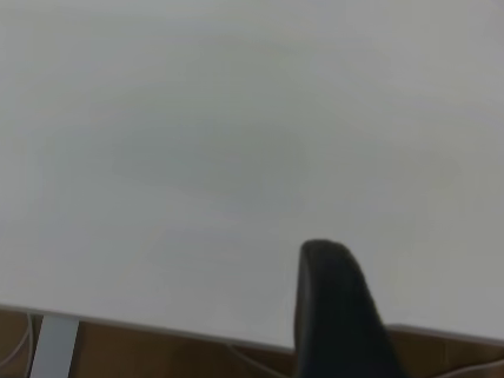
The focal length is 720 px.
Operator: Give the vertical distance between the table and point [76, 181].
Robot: 0.0 in
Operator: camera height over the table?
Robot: 18.1 in
